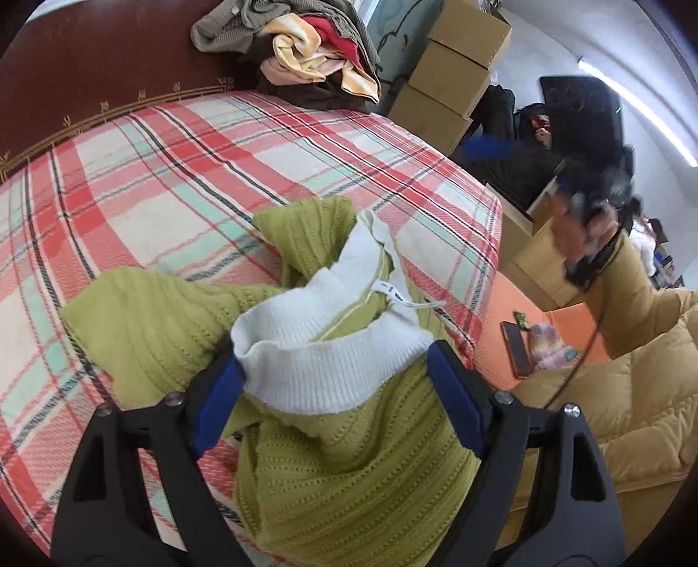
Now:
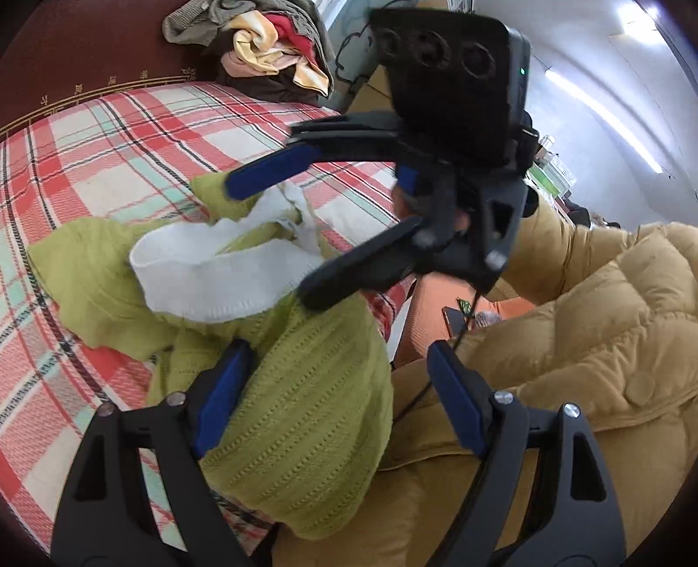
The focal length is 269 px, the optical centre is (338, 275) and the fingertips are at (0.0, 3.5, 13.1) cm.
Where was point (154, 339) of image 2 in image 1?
[240, 421]
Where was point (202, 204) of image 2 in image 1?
[267, 241]
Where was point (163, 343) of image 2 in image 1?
[247, 421]
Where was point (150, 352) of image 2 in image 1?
[233, 429]
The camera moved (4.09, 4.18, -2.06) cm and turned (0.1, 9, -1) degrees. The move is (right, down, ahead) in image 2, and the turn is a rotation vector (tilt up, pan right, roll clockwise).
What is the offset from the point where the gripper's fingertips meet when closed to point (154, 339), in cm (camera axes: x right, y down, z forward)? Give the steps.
Same point in image 1: (240, 421)
Lens distortion: too large to triangulate
Depth by eye ≈ 14.2 cm
Right of the camera ≈ -12.1 cm
Down from the camera ≈ 4.2 cm
From the fingertips = (right, down, depth) - fingertips = (-12.1, 4.2, 14.2) - (0.0, 3.5, 13.1) = (-12.1, 0.7, 1.1) cm
Between the fingers? no
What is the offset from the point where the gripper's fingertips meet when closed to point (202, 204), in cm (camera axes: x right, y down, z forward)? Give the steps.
Same point in image 1: (267, 241)
Lens distortion: too large to triangulate
Depth by eye ≈ 25.0 cm
Right of the camera ≈ -14.4 cm
Down from the camera ≈ -7.4 cm
From the fingertips = (right, down, depth) - fingertips = (-14.4, -7.4, 25.0) - (0.0, 3.5, 13.1) = (-14.4, -10.9, 11.9) cm
Between the fingers? no
